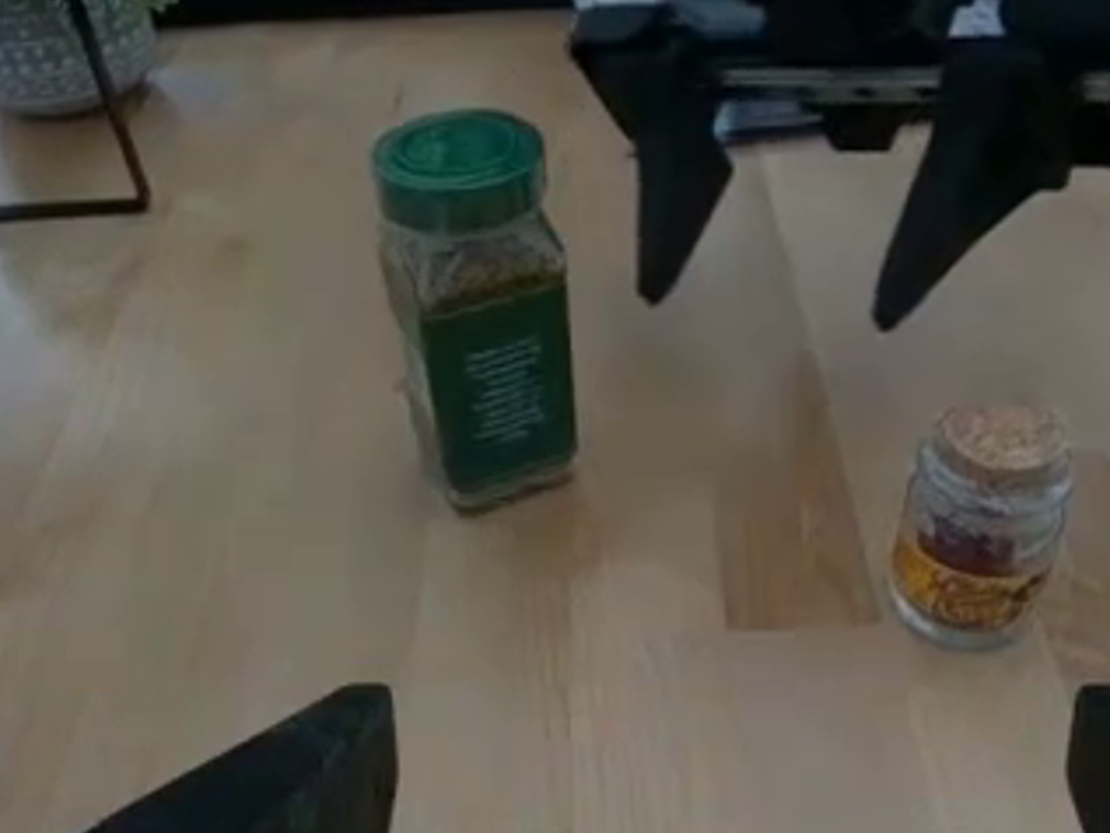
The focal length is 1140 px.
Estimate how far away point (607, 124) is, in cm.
52.7
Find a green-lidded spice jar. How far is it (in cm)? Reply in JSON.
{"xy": [467, 253], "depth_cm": 27.9}
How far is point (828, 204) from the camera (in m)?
0.467
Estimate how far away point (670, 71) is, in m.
0.353
